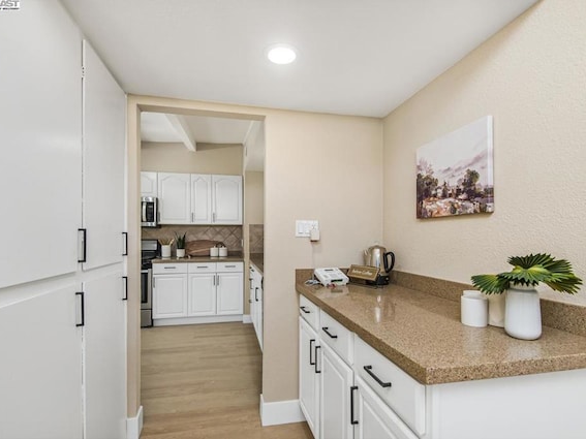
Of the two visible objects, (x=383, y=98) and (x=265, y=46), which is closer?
(x=265, y=46)

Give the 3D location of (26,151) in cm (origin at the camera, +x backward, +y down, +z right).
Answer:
(-91, -21, -83)

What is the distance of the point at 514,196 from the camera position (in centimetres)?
128

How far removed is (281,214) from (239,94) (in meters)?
0.85

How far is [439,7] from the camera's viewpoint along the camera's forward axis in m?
1.19

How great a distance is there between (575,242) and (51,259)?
6.04 feet

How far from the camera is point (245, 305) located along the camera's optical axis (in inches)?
164

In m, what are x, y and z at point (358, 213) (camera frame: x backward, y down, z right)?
(-2.31, -0.05, 0.50)

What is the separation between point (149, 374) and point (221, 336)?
3.46ft

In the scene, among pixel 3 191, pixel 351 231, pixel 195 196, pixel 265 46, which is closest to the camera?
pixel 3 191

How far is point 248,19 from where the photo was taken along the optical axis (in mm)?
1256

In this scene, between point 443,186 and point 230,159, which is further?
point 230,159

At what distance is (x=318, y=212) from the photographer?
2.24 metres

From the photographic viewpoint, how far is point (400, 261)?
2106 mm

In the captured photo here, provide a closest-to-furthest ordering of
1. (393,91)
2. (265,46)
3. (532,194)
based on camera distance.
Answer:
(532,194)
(265,46)
(393,91)

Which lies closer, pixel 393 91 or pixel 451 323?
pixel 451 323

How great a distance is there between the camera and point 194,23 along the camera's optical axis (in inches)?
50.3

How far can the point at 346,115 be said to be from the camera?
229 centimetres

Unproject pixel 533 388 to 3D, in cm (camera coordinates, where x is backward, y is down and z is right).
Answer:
(-90, 51, 72)

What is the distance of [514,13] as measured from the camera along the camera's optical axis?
1240 mm

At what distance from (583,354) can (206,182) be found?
4225mm

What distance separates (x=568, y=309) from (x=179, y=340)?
11.6 ft

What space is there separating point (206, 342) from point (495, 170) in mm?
3277
